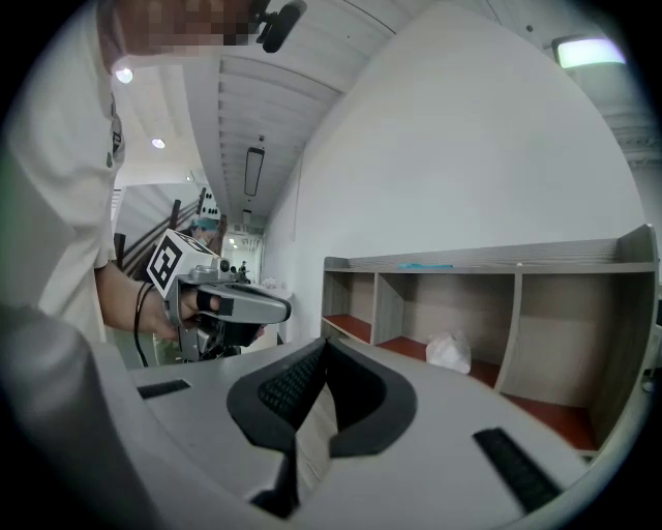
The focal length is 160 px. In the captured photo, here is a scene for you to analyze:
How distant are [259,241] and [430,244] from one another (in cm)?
577.9

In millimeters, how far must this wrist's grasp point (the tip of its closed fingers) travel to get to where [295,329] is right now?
1423

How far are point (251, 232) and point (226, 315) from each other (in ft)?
19.47

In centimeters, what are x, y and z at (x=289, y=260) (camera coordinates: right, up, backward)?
(-48.7, 1.5, -173.5)

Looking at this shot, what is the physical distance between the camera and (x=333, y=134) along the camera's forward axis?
107.0 cm

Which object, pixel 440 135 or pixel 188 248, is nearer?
pixel 188 248

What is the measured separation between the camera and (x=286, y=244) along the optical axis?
1.97 m

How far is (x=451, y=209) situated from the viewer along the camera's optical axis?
35.9cm

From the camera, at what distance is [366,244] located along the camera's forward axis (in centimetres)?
66.1

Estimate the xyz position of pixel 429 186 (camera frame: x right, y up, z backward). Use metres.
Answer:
(0.306, 0.234, -0.416)

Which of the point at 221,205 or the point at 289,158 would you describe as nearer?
the point at 289,158

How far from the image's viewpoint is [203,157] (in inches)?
61.65

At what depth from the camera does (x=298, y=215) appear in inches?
63.26

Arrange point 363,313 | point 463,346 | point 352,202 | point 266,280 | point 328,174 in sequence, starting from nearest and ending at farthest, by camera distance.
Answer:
point 463,346, point 363,313, point 352,202, point 328,174, point 266,280

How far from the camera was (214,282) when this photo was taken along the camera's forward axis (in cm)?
17.7

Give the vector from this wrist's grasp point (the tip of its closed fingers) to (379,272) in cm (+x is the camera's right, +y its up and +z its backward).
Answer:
(13.5, 2.3, -30.7)

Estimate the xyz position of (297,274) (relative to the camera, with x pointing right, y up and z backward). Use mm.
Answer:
(-326, -123, -1443)

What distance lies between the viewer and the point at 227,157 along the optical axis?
1.93m

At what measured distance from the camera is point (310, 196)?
1.34 metres

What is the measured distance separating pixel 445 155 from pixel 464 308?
44.3 cm

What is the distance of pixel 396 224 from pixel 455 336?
0.40 metres

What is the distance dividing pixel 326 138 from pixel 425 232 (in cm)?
132.1

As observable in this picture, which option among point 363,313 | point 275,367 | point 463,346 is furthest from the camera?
point 363,313

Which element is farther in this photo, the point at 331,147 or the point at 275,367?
the point at 331,147

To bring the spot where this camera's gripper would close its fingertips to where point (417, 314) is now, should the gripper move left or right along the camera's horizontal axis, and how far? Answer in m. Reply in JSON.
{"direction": "right", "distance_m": 0.264}

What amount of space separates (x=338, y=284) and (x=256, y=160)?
6.170 ft

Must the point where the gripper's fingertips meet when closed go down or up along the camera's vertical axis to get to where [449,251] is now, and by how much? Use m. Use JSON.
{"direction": "up", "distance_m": 0.081}
